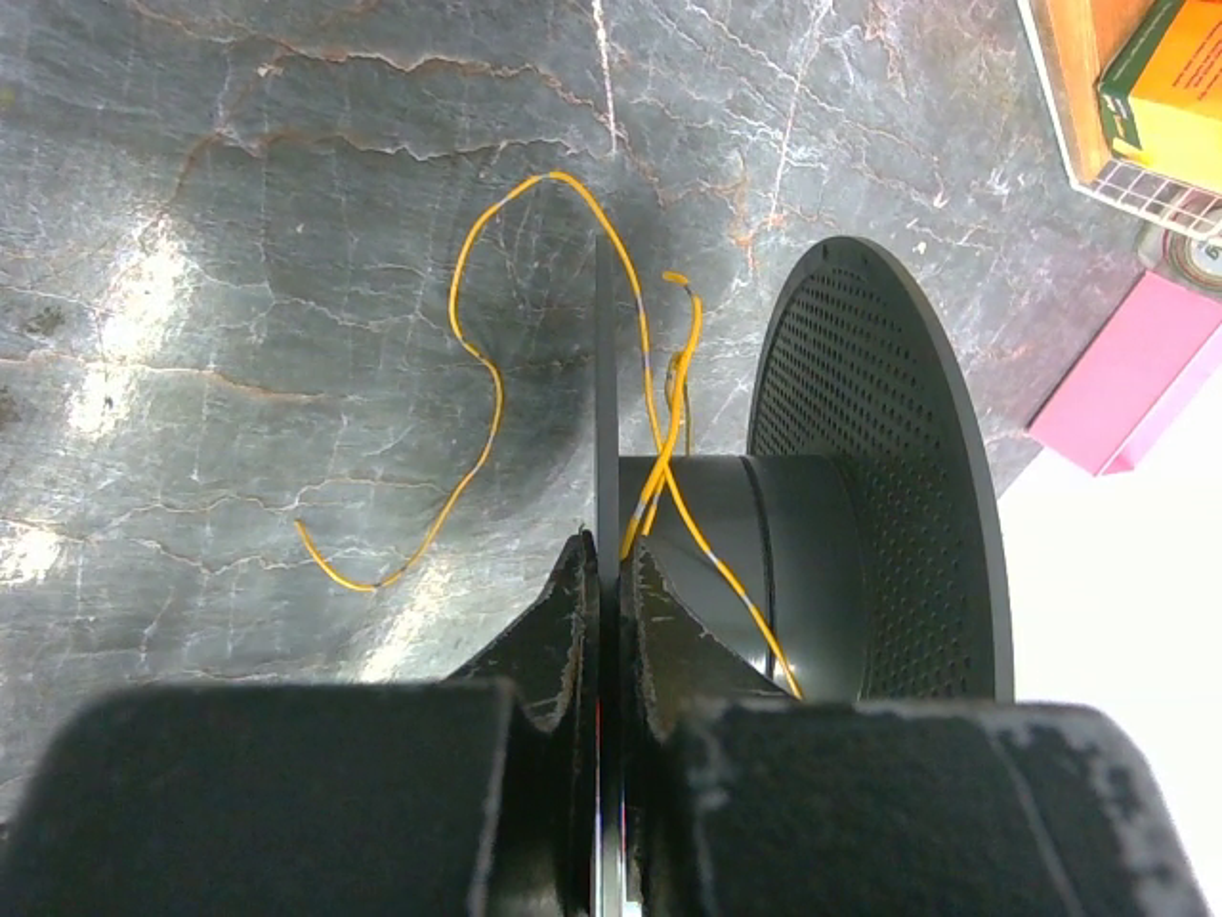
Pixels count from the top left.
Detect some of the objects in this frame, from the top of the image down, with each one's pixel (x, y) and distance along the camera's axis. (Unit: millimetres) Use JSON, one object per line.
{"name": "yellow and green box", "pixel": [1159, 100], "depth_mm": 333}
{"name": "white wire basket", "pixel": [1184, 209], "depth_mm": 386}
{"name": "pink box", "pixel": [1150, 360], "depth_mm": 612}
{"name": "black round speaker", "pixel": [860, 518], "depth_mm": 175}

